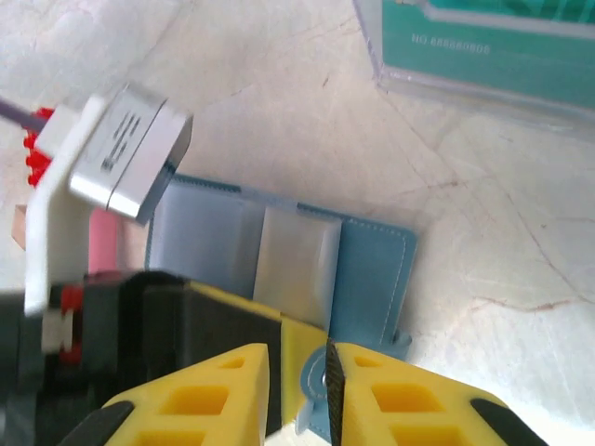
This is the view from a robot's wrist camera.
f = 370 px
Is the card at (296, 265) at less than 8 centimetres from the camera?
No.
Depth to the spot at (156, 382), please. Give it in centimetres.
7.0
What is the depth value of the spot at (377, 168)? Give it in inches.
6.3
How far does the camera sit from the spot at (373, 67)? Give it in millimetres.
158
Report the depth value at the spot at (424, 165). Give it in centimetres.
14.8
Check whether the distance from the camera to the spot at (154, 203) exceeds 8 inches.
No.
